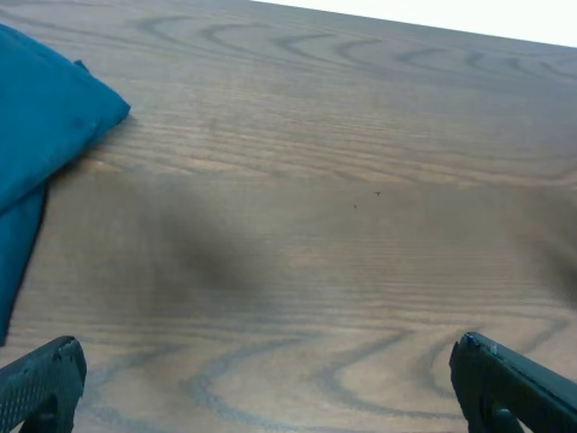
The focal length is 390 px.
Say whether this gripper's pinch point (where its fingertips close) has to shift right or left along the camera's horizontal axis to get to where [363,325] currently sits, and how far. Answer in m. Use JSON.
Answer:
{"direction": "right", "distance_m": 0.078}

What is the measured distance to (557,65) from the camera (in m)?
0.740

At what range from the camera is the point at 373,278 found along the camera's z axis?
1.348 ft

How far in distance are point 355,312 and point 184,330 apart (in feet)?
0.538

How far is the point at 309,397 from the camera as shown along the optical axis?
335 millimetres

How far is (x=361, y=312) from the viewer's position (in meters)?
0.388

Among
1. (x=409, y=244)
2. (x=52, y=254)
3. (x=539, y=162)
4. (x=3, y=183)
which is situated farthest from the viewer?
(x=539, y=162)

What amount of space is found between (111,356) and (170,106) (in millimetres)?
288

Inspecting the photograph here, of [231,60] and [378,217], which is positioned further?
[231,60]

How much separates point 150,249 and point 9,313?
0.404 ft

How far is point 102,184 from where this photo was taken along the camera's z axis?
0.387 metres

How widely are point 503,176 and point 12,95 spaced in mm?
577

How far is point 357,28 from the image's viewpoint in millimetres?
641

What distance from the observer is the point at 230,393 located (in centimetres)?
32.0

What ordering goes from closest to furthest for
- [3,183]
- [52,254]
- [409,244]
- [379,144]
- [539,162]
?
1. [3,183]
2. [52,254]
3. [409,244]
4. [379,144]
5. [539,162]

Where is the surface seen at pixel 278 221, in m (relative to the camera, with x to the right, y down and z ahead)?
(-0.011, 0.006, 0.416)

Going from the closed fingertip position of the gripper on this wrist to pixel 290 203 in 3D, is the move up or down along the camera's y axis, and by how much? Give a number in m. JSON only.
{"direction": "up", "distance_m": 0.048}

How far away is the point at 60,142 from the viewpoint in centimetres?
33.2

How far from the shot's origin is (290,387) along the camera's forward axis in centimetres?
33.5

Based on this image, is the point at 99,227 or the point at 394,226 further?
the point at 394,226

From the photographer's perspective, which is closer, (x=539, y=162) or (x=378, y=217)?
(x=378, y=217)

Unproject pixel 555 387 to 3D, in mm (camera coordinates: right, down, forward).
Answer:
(46, 30, 69)

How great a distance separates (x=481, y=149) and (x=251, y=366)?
0.438 meters

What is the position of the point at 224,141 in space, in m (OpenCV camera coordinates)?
(-0.076, -0.088, 0.454)

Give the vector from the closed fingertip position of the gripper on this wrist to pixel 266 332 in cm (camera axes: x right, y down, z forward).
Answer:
(-1.5, 7.1, 25.8)

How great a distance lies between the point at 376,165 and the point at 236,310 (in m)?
0.258

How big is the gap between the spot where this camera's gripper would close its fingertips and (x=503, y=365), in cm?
5.1
